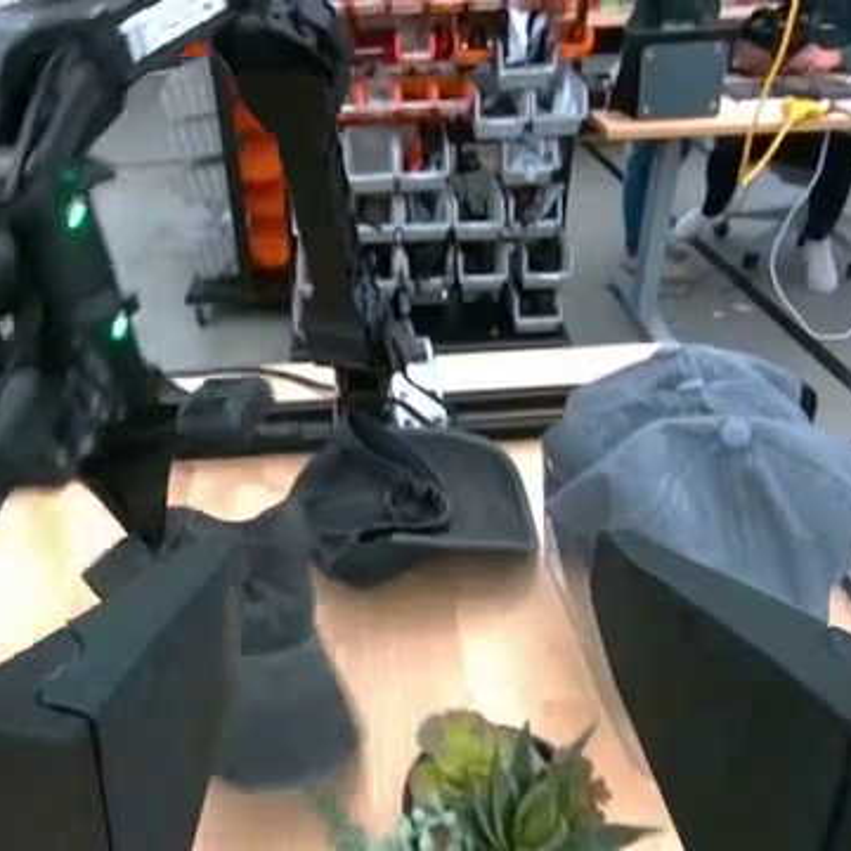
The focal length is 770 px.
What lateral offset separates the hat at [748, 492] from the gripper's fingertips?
Seen from the wrist camera, the hat at [748, 492] is offset from the fingertips by 9.1 in to the right.
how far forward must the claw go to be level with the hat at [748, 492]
For the fingertips to be even with the hat at [748, 492], the arm must advance 12.2 in.
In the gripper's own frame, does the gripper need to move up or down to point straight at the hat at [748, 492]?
In the gripper's own frame, pointing straight at the hat at [748, 492] requires the gripper to move down.
